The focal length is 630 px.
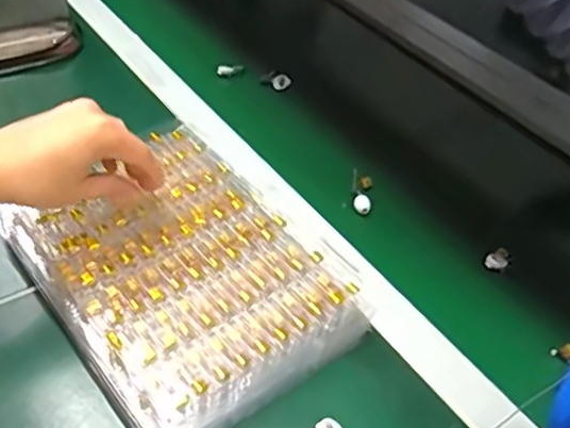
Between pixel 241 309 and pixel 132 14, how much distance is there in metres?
0.90

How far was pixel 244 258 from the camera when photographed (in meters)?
0.49

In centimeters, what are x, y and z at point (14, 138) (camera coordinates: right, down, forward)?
(-18.5, -5.1, 40.9)

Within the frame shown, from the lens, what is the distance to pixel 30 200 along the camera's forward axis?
1.379ft

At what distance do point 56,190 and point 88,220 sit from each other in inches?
2.79

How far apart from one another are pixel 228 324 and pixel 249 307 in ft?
0.07

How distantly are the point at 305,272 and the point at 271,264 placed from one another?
2.6cm

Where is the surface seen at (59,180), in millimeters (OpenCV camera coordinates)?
(-159, -23, 421)

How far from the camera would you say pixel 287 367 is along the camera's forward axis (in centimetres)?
44.2

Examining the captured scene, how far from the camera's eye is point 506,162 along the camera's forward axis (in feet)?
4.52

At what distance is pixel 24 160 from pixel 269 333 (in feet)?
0.68

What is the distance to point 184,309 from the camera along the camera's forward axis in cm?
44.2

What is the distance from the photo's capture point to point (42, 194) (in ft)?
1.38

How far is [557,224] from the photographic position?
1.22 metres

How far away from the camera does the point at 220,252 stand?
0.49 m

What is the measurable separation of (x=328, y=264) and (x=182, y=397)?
159 mm

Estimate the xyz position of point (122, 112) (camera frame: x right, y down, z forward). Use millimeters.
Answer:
(-193, -119, 728)

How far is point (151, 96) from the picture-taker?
2.419 feet
